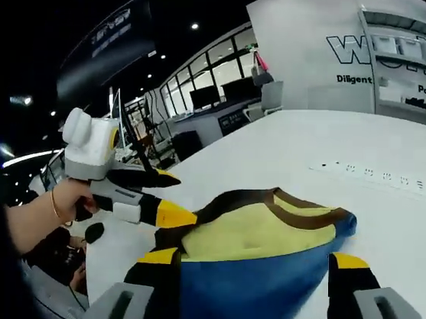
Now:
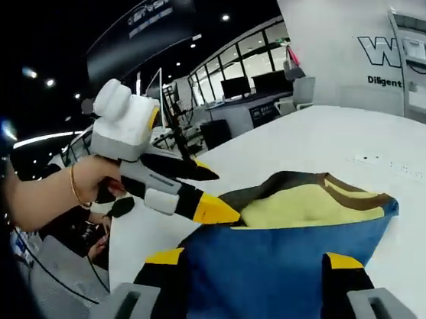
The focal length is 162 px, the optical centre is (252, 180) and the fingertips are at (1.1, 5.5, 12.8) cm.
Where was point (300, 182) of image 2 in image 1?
[247, 201]
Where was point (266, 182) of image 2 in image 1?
[208, 206]
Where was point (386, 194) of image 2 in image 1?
[342, 208]
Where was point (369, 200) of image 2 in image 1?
[321, 217]
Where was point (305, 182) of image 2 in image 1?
[252, 201]
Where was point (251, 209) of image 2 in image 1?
[193, 236]
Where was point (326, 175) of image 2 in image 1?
[276, 190]
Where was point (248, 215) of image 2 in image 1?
[189, 244]
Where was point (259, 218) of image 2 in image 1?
[200, 247]
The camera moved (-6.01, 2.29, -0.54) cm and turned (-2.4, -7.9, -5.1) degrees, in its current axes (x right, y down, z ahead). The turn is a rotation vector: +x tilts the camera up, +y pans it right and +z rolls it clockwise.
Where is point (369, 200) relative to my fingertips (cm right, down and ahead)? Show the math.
Match in image 1: (321, 217)
Lens distortion: too large to triangulate
Estimated depth ≈ 20.2 cm
Right of the camera ≈ 18.3 cm
Down from the camera ≈ 3.1 cm
From the fingertips = (right, down, depth) − fingertips = (18.3, 3.1, 20.2) − (1.1, 5.5, 12.8) = (17.2, -2.4, 7.4) cm
Is that point where the fingertips would close? no
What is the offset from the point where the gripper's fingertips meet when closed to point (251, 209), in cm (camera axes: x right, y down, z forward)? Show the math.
Match in image 1: (193, 236)
Lens distortion: too large to triangulate
Estimated depth ≈ 24.8 cm
Right of the camera = (x − centre x) × depth ÷ focal length = (251 − 252) × 24.8 ÷ 162 = -0.2 cm
Down from the camera = (y − centre y) × depth ÷ focal length = (209 − 180) × 24.8 ÷ 162 = 4.4 cm
From the fingertips = (right, down, depth) − fingertips = (-0.2, 4.4, 24.8) − (1.1, 5.5, 12.8) = (-1.3, -1.1, 12.0) cm
Is that point where the fingertips would close? no
